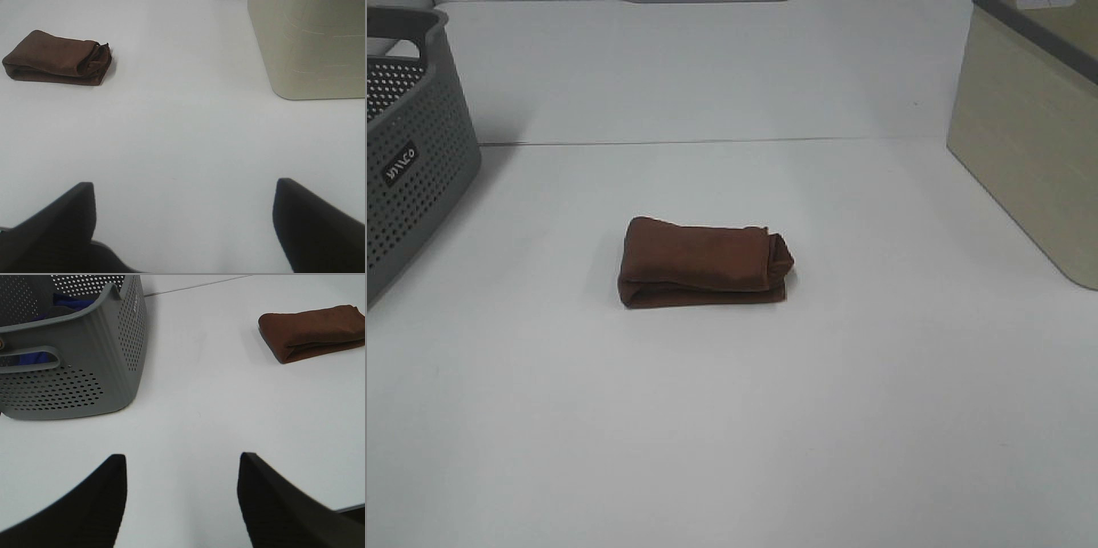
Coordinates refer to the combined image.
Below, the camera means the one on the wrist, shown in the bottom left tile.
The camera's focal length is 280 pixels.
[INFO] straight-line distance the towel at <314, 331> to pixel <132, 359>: 30.5 centimeters
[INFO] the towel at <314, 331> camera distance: 47.3 centimeters
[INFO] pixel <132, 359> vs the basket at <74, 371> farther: pixel <132, 359>
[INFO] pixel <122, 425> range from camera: 45.3 centimeters
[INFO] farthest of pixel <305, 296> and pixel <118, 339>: pixel <305, 296>
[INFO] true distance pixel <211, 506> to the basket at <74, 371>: 25.2 centimeters
